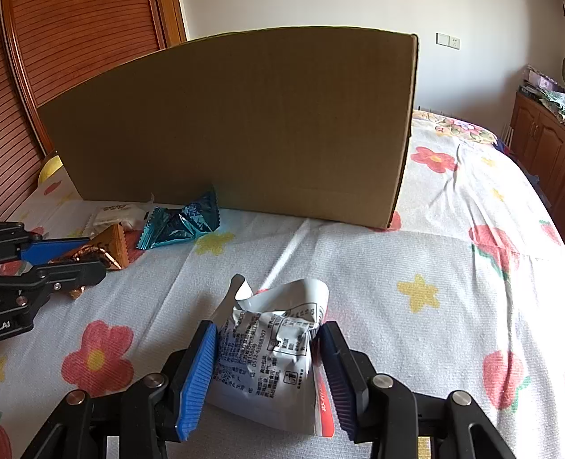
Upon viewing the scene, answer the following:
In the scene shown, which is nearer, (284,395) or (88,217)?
(284,395)

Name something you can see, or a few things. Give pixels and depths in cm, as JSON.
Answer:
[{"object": "floral bedsheet", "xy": [432, 276], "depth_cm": 13.4}, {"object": "white printed pouch", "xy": [271, 351], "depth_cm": 8.7}]

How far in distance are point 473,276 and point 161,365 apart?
17.4 centimetres

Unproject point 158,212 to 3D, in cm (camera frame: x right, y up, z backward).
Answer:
(-8.4, 1.3, -17.4)

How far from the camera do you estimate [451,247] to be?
148 millimetres

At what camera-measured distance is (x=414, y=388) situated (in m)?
0.092

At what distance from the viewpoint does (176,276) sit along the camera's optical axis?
0.147 meters

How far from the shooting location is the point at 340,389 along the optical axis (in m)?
0.070

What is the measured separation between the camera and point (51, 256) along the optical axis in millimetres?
138

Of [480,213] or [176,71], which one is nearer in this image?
[176,71]

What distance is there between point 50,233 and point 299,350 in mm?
262

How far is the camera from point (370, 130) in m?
0.121

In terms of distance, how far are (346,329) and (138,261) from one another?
0.131m

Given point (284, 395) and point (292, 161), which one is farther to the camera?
point (292, 161)

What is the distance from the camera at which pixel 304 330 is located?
91 mm

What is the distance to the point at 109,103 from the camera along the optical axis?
5.53 inches

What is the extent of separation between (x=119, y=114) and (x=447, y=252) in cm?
22.4

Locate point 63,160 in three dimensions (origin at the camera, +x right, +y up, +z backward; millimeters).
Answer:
(-203, 73, -192)
